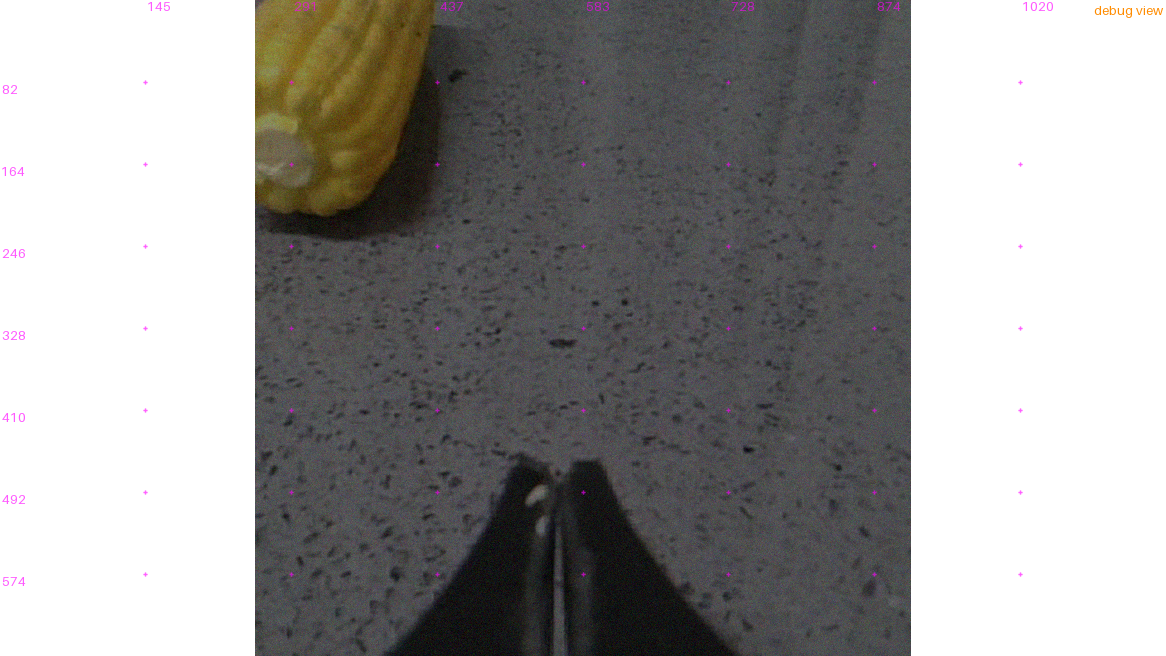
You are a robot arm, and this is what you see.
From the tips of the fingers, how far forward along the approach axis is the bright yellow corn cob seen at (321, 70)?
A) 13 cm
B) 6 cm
A
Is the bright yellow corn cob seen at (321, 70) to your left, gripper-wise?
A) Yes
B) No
A
